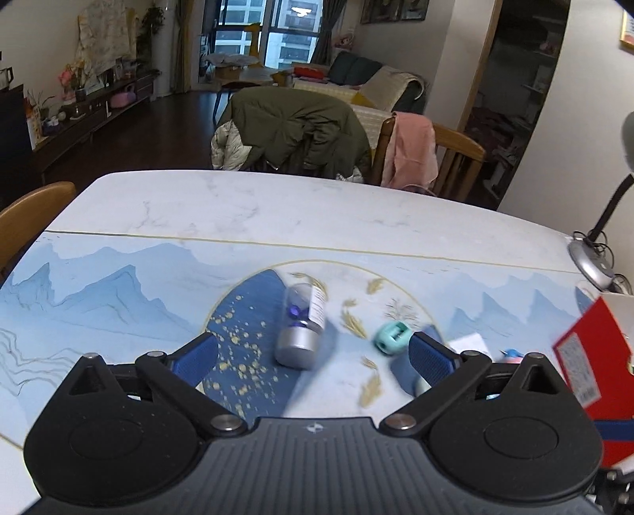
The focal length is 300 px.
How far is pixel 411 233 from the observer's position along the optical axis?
0.43 metres

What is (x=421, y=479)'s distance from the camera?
4.1 centimetres

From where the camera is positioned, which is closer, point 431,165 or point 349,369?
point 349,369

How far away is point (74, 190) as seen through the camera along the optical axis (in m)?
0.39

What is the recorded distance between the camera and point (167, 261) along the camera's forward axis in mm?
312

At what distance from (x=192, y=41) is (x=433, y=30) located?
3.58 m

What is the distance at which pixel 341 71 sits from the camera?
3083 millimetres

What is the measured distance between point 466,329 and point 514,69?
4.24m

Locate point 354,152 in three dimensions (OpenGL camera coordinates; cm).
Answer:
(15.1, 41.4, -103.9)

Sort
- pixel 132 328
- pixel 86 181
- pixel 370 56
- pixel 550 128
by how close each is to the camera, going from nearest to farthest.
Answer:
pixel 132 328 < pixel 550 128 < pixel 86 181 < pixel 370 56

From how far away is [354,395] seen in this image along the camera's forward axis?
9.30 inches

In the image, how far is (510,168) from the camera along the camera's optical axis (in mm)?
2411

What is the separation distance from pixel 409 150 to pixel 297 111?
17.27 inches

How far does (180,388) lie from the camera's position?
72mm

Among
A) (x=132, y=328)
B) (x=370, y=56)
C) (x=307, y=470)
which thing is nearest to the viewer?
(x=307, y=470)

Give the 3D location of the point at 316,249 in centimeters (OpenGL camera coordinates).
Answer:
(0.3, 1.8, -36.7)

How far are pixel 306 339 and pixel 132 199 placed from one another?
1.156 ft

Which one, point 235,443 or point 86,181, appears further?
point 86,181

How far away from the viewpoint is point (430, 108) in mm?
1717

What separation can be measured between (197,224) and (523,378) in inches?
14.89

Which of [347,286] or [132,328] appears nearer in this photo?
[132,328]

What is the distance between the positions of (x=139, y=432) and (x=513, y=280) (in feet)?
1.62

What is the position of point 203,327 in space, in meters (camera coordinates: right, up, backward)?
(-0.103, -0.060, -0.261)
